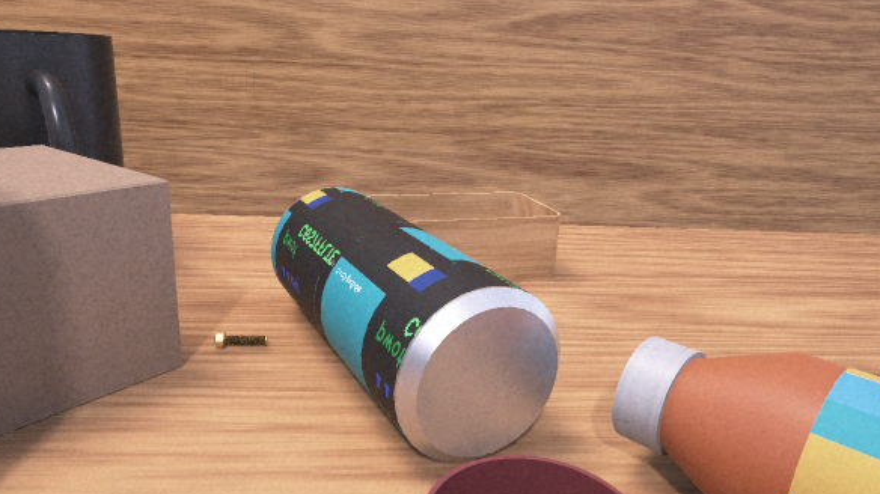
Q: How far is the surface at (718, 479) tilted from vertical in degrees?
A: 9
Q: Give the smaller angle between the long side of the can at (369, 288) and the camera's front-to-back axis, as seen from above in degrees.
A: 29
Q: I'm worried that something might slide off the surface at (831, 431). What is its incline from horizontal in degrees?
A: 45
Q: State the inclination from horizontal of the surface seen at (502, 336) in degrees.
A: 90
